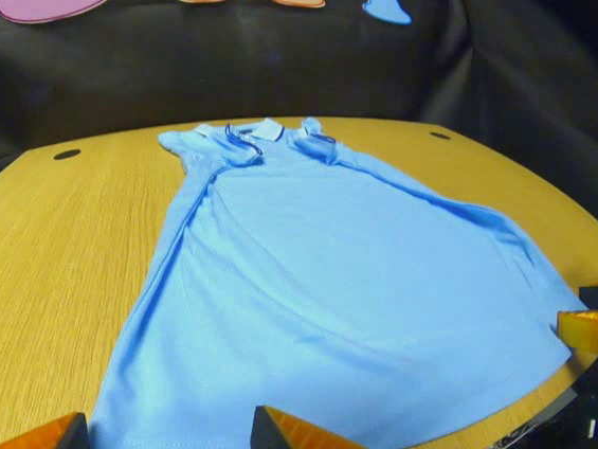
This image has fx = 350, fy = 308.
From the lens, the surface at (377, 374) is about 166 millimeters away.
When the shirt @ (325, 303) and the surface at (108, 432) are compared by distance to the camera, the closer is the surface at (108, 432).
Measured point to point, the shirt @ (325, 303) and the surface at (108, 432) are 153 millimeters apart.
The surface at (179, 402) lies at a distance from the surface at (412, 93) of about 973 millimeters.
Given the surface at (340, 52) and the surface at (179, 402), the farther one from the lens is the surface at (340, 52).
